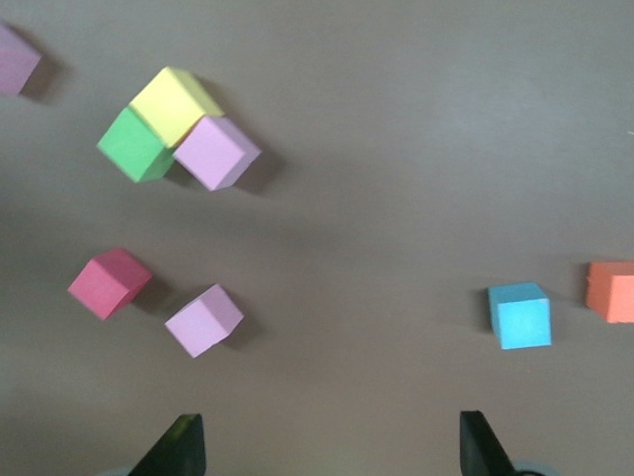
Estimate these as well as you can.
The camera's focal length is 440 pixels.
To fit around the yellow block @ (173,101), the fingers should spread 3.0 inches.
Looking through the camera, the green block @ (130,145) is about 19.5 inches away.
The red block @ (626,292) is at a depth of 19.6 inches.
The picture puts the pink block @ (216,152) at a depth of 19.2 inches.
